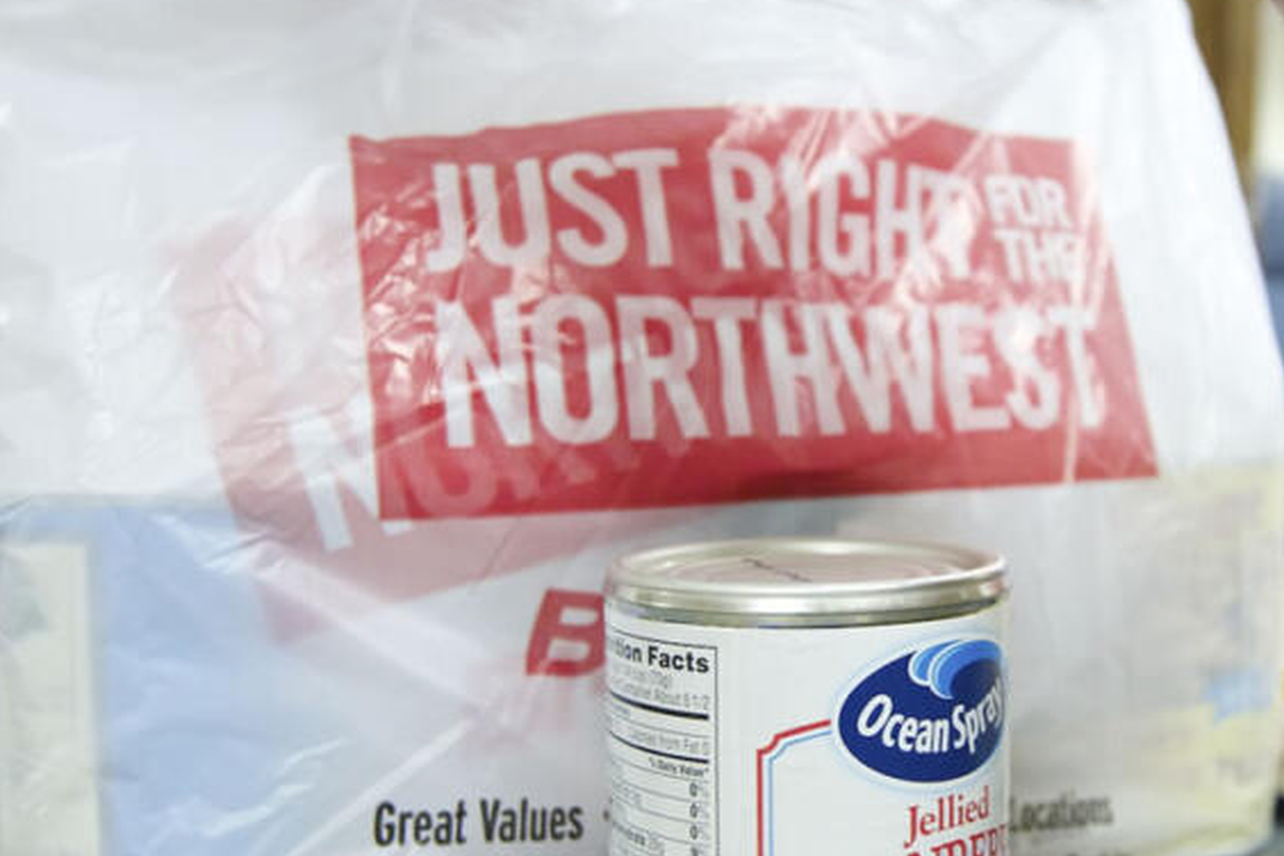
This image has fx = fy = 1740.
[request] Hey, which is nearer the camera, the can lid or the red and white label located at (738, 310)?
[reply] can lid
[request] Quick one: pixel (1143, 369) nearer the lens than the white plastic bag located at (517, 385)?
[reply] nope
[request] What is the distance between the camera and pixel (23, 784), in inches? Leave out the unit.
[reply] 14.2
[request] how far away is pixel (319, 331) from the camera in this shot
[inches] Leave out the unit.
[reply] 15.1
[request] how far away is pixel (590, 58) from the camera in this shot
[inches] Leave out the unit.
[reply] 16.5
